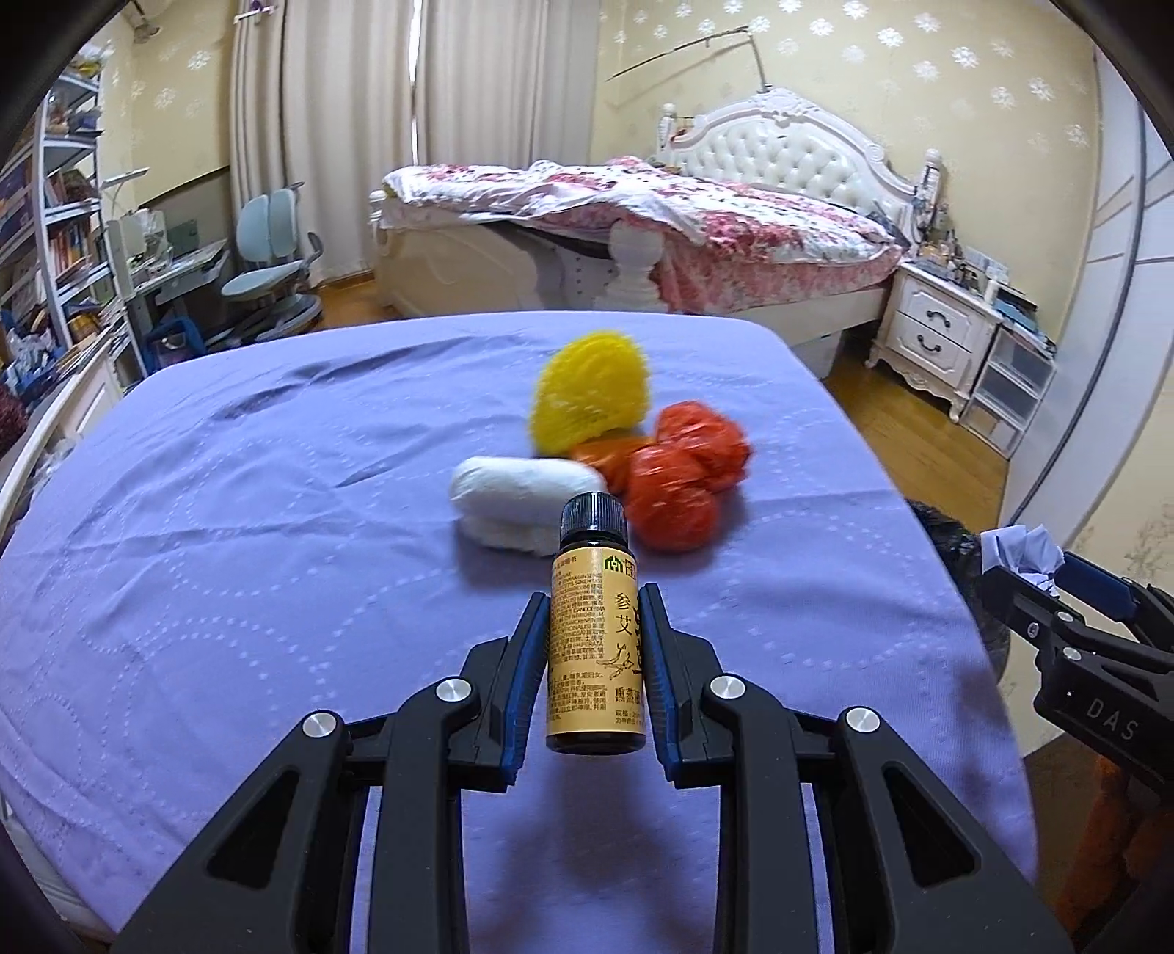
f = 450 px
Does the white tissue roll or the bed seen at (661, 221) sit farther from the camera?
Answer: bed
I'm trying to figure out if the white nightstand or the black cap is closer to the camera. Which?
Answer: black cap
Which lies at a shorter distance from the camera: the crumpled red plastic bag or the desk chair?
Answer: crumpled red plastic bag
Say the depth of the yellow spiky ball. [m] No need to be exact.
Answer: 0.22
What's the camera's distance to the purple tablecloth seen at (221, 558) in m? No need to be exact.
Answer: 0.18
